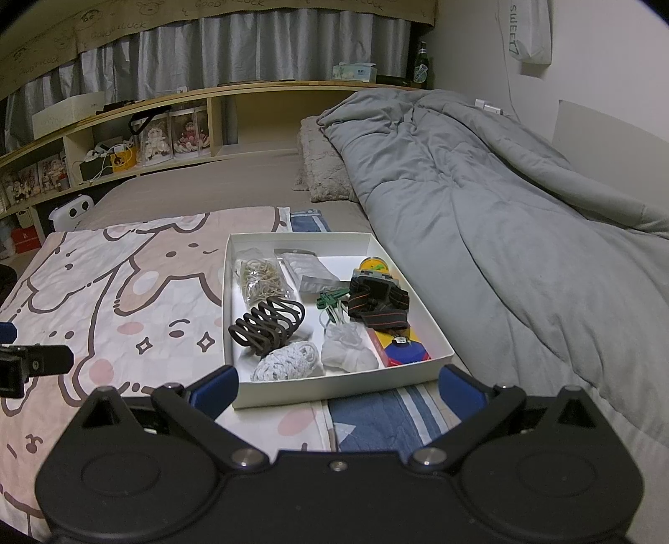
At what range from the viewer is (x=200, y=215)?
2.212ft

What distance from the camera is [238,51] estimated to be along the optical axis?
105.1cm

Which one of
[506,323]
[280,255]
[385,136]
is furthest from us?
[385,136]

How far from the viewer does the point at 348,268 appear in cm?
56.7

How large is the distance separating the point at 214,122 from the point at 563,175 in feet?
3.907

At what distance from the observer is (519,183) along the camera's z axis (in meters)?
0.592

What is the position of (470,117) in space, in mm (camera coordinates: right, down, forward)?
(357, -479, 716)

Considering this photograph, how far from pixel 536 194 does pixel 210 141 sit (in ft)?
3.646

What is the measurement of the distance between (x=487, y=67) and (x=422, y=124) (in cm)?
52.6

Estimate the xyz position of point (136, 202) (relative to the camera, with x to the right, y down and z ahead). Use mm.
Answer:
(-652, -279, 804)

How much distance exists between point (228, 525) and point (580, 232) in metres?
0.555

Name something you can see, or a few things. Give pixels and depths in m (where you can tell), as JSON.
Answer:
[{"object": "white bag", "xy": [527, 33]}, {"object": "tan valance", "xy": [240, 4]}, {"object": "shallow white cardboard box", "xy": [334, 384], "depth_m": 0.323}]

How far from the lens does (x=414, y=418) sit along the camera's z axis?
0.329 meters

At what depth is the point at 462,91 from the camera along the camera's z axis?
1.071 metres

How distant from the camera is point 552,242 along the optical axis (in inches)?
14.12

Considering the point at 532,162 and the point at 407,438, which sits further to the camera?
the point at 532,162

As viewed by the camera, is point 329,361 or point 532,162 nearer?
point 329,361

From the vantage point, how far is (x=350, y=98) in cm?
79.7
